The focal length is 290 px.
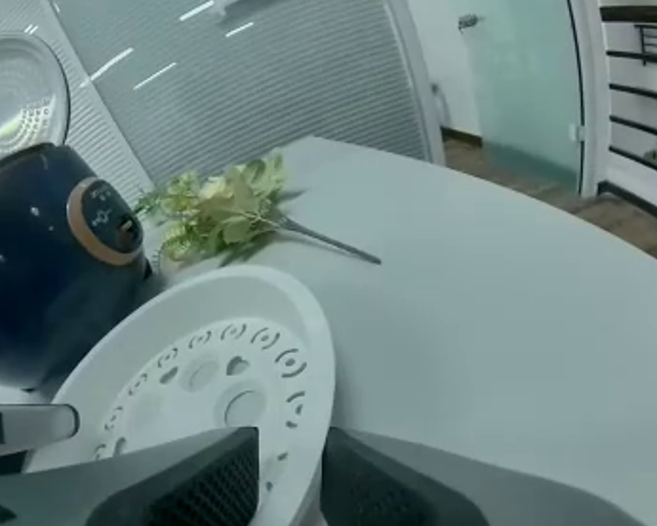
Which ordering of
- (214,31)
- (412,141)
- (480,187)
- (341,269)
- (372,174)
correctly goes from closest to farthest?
1. (341,269)
2. (480,187)
3. (372,174)
4. (214,31)
5. (412,141)

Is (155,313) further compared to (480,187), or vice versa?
(480,187)

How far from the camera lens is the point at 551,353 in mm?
120

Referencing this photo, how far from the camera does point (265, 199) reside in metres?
0.34

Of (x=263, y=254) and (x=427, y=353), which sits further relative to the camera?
(x=263, y=254)

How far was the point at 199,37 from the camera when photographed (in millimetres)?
789

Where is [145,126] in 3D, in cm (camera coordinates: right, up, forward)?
(-65.6, 52.1, 89.1)

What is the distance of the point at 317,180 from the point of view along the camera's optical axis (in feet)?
1.45

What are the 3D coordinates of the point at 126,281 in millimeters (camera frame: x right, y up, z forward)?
(-226, -17, 275)

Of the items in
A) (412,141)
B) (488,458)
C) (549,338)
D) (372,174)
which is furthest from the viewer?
(412,141)

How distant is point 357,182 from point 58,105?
0.46 meters

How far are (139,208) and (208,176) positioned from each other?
463 mm

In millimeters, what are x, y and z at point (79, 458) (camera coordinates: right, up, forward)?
(-167, -132, 126)

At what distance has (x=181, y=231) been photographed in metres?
0.33

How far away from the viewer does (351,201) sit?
0.33 metres

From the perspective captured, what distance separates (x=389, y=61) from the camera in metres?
0.96

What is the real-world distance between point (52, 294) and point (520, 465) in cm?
35.4

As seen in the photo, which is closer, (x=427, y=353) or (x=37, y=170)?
(x=427, y=353)

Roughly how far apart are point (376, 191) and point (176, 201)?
0.26m

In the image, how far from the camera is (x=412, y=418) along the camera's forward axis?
0.12 meters

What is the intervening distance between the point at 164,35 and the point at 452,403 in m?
1.22

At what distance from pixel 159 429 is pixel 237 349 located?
7.0 cm

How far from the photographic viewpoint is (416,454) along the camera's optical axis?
8.0 centimetres
